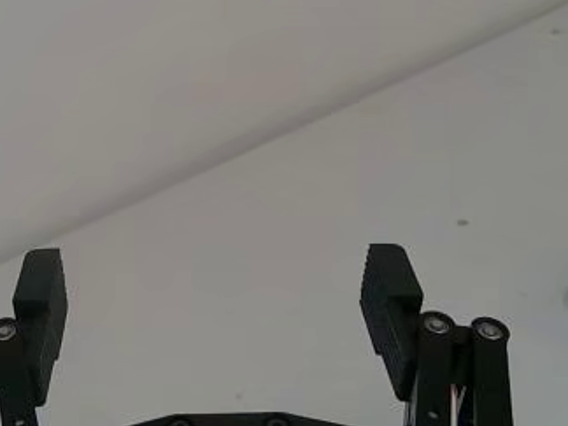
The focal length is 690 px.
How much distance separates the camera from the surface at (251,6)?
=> 17.6 in
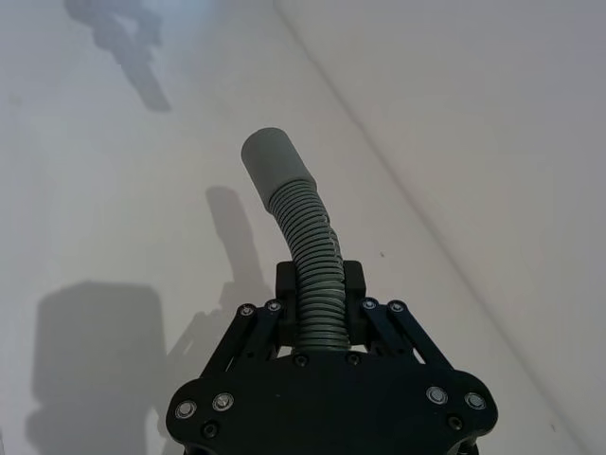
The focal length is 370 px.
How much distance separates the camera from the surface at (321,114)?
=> 18.0 in
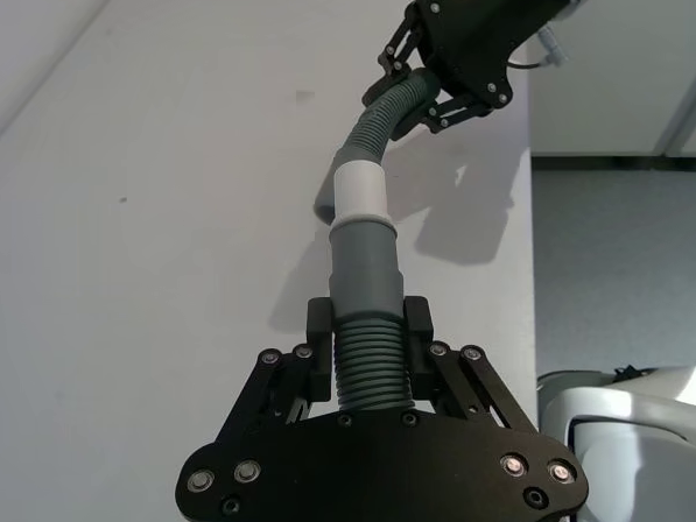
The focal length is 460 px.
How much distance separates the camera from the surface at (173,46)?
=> 19.9 in
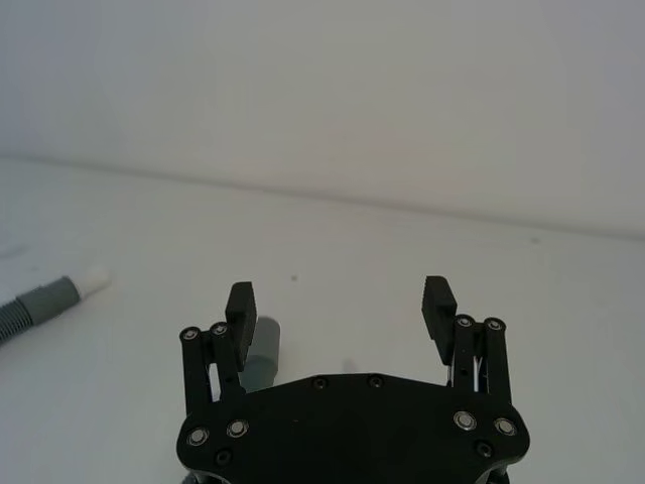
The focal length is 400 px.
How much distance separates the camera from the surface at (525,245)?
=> 16.4 in
